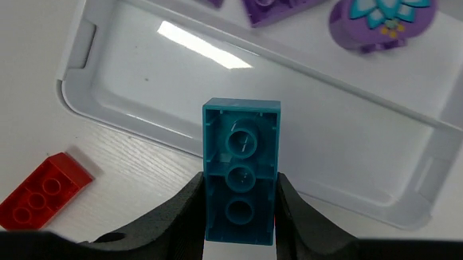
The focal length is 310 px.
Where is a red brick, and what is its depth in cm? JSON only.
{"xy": [43, 190], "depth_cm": 22.6}
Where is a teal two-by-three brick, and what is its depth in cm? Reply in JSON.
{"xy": [241, 172], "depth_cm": 13.6}
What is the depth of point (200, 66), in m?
0.230
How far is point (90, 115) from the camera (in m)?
0.199
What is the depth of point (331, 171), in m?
0.250
